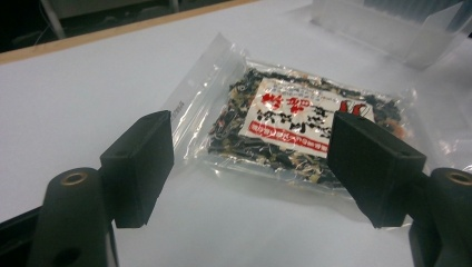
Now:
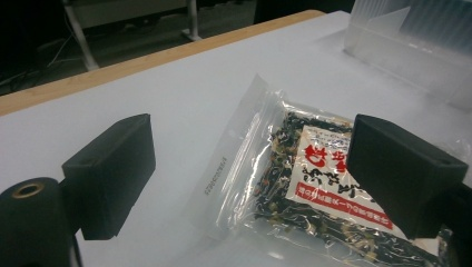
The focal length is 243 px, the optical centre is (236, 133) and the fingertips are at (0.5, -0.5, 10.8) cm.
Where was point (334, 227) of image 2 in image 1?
[283, 156]
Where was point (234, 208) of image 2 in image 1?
[188, 145]
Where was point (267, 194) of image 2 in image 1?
[222, 132]
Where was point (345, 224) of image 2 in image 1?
[294, 153]
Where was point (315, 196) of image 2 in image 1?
[267, 132]
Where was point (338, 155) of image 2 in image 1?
[294, 100]
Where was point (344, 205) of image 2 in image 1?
[294, 138]
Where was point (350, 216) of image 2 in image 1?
[298, 147]
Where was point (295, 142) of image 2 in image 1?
[253, 91]
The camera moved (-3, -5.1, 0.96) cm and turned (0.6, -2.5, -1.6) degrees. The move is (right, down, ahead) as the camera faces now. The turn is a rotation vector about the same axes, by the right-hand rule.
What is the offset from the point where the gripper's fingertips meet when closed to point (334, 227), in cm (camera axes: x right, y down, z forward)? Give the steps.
Match in image 1: (283, 156)
Lens distortion: small
Corrected for the turn = (283, 156) rotated by (-0.6, 2.5, 1.6) degrees = (293, 160)
Parallax in y = 160 - 227 = -67 px
Pixels from centre = 160 - 133 = 27 px
Depth = (focal length × move down - pixels from centre × move ahead) / parallax = (243 × (-5.1) - 27 × 0.96) / (-67) = (-1239.3 - 25.92) / (-67) = -1265.22 / (-67) = 18.9 cm
Right of the camera = (x - centre x) × depth / focal length = (334 - 236) × 18.9 / 243 = 7.6 cm
Down from the camera = (y - centre y) × depth / focal length = (227 - 133) × 18.9 / 243 = 7.3 cm
Offset = (right, down, depth) - fingertips = (7.6, 7.3, 18.9) - (0.5, -0.5, 10.8) = (7.1, 7.8, 8.1) cm
Between the fingers? no
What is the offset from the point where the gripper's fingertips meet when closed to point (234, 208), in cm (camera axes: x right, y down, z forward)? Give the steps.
Match in image 1: (188, 145)
Lens distortion: small
Corrected for the turn = (188, 145) rotated by (-0.6, 2.5, 1.6) degrees = (199, 146)
Parallax in y = 146 - 208 = -62 px
Pixels from centre = 146 - 133 = 13 px
Depth = (focal length × move down - pixels from centre × move ahead) / parallax = (243 × (-5.1) - 13 × 0.96) / (-62) = (-1239.3 - 12.48) / (-62) = -1251.78 / (-62) = 20.2 cm
Right of the camera = (x - centre x) × depth / focal length = (234 - 236) × 20.2 / 243 = -0.2 cm
Down from the camera = (y - centre y) × depth / focal length = (208 - 133) × 20.2 / 243 = 6.2 cm
Offset = (right, down, depth) - fingertips = (-0.2, 6.2, 20.2) - (0.5, -0.5, 10.8) = (-0.7, 6.7, 9.4) cm
Between the fingers? no
